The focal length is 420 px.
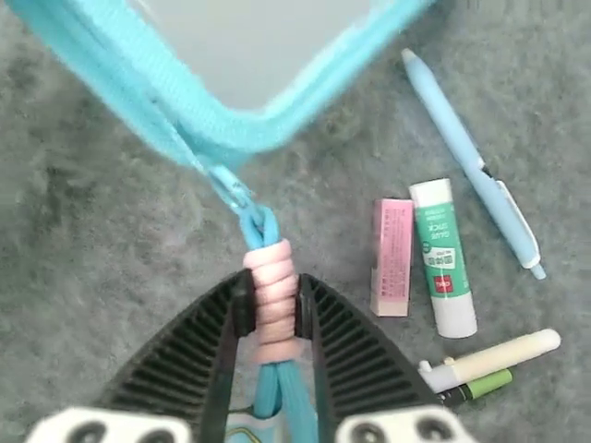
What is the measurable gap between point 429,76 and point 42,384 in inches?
9.69

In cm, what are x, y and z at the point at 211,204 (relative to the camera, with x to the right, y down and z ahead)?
(-4.6, -0.9, 20.9)

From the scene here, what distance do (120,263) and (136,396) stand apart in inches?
5.37

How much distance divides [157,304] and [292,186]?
0.09 m

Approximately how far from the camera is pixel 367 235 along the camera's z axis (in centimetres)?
22.1

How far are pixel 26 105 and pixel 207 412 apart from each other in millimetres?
184

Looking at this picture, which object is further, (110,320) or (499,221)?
(499,221)

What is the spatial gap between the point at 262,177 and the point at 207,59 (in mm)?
64

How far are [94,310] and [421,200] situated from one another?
170mm

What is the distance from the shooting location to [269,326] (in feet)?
0.42

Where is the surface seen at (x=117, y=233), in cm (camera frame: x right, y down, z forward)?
(-9.1, 0.6, 20.3)

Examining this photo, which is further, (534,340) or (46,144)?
(534,340)

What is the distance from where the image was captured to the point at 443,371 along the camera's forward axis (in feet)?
0.72

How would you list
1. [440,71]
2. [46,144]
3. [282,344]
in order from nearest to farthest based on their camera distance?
[282,344] < [46,144] < [440,71]

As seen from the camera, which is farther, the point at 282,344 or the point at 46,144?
the point at 46,144

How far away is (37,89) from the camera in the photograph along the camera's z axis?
0.646ft

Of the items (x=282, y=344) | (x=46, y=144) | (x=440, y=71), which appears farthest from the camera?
(x=440, y=71)

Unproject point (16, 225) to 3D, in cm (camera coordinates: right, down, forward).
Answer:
(-13.6, 0.2, 19.6)

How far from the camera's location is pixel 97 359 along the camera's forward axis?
203 millimetres

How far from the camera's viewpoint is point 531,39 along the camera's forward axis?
0.767 ft

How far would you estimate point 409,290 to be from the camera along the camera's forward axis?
22.6 centimetres

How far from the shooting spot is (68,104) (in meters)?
0.20

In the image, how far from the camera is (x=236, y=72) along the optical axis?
0.21 m
